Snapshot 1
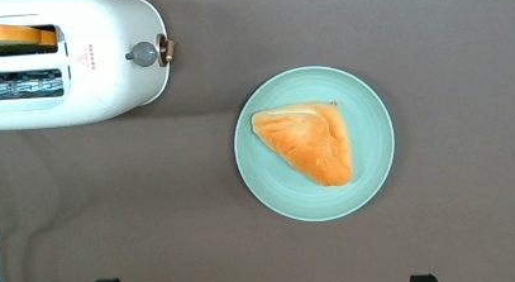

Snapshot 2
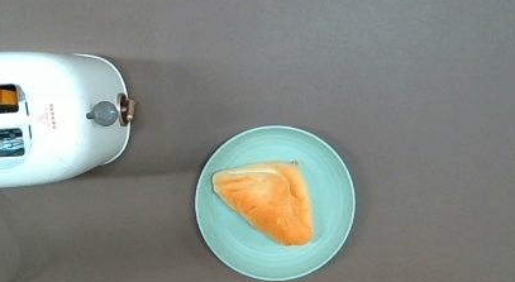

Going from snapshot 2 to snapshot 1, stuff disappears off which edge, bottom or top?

top

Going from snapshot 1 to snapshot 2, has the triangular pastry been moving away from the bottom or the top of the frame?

the top

